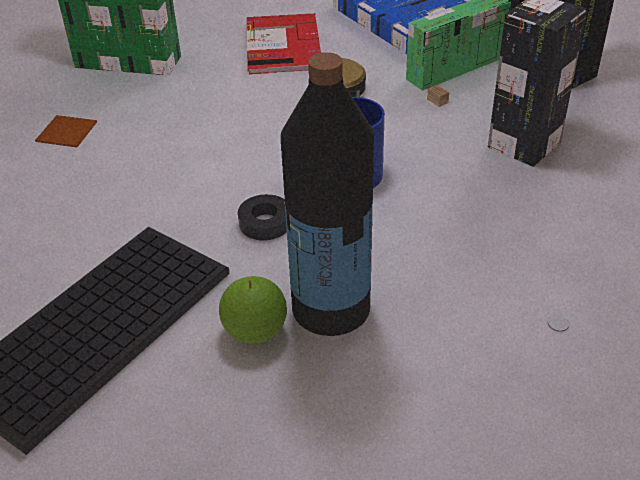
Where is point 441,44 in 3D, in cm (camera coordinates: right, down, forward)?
(17.9, -28.8, 123.6)

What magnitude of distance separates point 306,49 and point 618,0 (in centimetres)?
57.0

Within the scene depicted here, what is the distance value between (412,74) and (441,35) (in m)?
0.077

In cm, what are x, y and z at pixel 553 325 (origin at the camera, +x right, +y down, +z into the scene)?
(25.3, 9.3, 90.9)

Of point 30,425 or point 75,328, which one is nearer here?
point 30,425

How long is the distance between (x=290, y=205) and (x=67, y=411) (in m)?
0.301

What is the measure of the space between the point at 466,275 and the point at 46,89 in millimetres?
731

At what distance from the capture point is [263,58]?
133.3 centimetres

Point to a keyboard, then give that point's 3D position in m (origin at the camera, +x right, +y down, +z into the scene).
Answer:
[96,332], at (-0.240, 0.099, 0.902)

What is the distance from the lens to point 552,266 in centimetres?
98.0

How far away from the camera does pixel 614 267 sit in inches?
38.44

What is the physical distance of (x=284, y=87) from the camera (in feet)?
4.222

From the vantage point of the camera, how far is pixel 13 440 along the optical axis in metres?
0.803

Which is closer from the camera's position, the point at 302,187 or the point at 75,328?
the point at 302,187

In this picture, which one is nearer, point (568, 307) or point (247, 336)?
point (247, 336)

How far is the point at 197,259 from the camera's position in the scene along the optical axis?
97.9 cm

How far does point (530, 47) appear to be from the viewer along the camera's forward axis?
1025 millimetres

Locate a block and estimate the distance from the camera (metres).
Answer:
[438,95], 1.225 metres

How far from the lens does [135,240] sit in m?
1.007
